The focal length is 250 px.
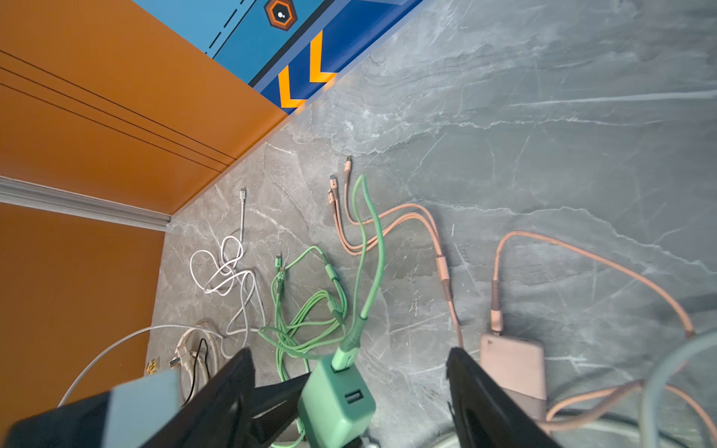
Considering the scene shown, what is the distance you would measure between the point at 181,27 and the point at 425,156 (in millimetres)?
399

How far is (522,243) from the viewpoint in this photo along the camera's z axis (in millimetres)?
217

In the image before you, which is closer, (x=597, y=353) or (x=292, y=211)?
(x=597, y=353)

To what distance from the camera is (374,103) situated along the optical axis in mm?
364

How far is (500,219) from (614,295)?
8.8cm

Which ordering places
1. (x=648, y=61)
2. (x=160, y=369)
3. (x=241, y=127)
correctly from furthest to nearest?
(x=160, y=369), (x=241, y=127), (x=648, y=61)

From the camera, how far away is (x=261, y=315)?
0.409 metres

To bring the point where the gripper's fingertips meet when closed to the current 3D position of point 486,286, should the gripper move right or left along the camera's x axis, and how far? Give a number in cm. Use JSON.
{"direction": "right", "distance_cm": 12.4}

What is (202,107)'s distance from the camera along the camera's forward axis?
499 mm

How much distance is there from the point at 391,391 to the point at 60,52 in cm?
63.6

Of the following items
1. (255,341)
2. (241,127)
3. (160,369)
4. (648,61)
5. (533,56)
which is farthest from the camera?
(160,369)

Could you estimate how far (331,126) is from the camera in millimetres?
413

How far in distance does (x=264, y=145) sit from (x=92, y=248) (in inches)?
23.16

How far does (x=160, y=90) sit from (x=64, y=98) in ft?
0.533

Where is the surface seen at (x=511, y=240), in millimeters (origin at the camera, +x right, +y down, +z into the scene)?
(143, 21, 223)

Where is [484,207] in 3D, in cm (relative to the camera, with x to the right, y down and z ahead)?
(13.0, -0.8, 24.2)

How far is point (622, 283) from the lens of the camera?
6.93 inches

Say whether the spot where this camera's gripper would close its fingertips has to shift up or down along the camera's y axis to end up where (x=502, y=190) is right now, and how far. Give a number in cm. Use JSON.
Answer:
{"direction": "up", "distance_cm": 7.3}

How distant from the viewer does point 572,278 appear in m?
0.192

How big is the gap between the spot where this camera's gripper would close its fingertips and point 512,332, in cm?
18.0

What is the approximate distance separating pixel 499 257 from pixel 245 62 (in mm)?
466

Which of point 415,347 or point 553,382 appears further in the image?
point 415,347

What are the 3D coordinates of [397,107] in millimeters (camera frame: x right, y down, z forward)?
(65, -137, 337)

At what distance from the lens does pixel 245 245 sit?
48.5cm

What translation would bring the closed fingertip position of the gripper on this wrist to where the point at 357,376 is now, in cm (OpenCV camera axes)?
(0.6, 4.4, 6.5)

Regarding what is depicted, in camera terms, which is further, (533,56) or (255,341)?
(255,341)

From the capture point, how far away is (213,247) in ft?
1.864
